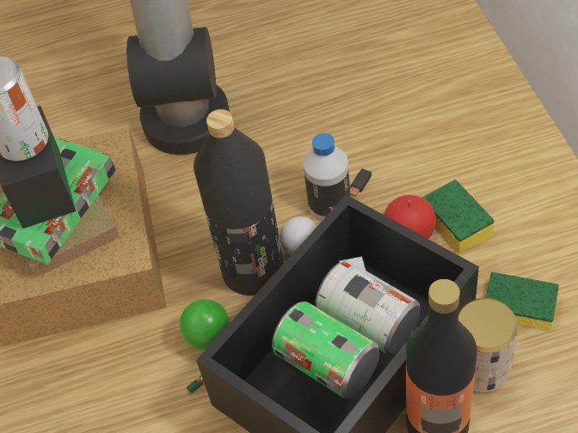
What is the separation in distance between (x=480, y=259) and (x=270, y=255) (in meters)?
0.290

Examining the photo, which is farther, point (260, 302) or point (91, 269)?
point (91, 269)

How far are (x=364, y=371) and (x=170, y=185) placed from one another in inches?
19.16

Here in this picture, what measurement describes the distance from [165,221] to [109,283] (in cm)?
19.0

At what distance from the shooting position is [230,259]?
131.0cm

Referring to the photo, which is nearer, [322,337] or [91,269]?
[322,337]

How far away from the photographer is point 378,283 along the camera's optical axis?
121.0cm

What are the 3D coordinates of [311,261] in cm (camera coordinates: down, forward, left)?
(5.8, 129.0, -2.9)

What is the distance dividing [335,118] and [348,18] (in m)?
0.228

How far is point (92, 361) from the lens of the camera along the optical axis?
133.5 cm

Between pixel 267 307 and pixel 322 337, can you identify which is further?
pixel 267 307

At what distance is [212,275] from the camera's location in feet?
4.593

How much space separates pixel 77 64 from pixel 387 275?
0.675 m

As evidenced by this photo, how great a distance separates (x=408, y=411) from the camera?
118.1 centimetres

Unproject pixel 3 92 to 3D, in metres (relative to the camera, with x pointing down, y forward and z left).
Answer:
(-0.142, 1.138, 0.327)

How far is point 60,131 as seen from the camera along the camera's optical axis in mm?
1595

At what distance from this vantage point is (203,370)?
1.194 m

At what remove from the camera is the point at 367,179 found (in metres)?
1.465

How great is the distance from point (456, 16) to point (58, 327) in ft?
2.699

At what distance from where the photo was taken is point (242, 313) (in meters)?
1.217

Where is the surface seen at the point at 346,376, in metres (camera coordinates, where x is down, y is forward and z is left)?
(0.182, 1.137, -0.065)
